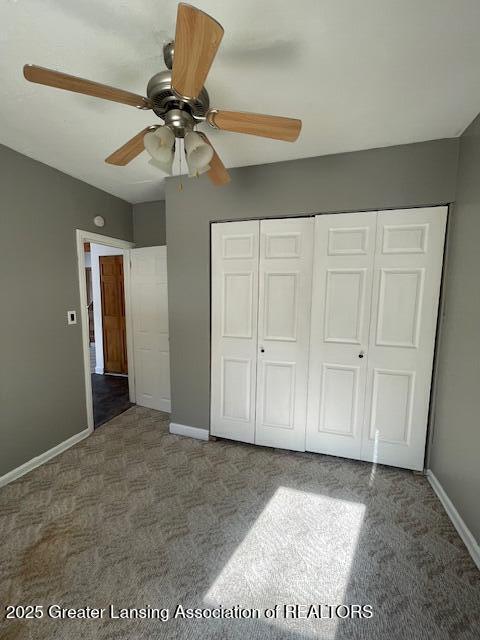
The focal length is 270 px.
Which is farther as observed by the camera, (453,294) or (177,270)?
(177,270)

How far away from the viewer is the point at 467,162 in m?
1.75

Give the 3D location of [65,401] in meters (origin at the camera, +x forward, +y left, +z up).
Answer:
(2.47, 1.58, -0.74)

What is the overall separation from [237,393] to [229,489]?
77 centimetres

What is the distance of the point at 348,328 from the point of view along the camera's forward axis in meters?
2.18

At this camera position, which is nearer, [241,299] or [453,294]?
[453,294]

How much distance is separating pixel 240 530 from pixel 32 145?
2938 mm

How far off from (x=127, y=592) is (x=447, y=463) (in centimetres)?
204

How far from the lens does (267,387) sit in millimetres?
2436

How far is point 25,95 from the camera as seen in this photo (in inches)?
56.7

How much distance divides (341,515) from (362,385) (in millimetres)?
912

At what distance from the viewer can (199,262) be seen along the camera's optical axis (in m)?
2.49

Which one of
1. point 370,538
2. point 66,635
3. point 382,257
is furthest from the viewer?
point 382,257

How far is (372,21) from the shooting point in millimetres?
1053

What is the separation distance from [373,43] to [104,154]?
1853mm

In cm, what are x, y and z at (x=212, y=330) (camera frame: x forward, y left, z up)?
(253, 26, -10)

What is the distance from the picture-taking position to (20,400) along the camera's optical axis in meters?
2.11

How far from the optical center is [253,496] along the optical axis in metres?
1.93

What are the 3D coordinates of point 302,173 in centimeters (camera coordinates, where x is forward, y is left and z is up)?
(217, -50, 117)

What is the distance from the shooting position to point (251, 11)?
1016 mm

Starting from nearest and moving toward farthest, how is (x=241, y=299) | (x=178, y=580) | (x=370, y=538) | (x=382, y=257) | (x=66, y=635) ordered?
1. (x=66, y=635)
2. (x=178, y=580)
3. (x=370, y=538)
4. (x=382, y=257)
5. (x=241, y=299)

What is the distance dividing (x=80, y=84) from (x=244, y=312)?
1755 millimetres
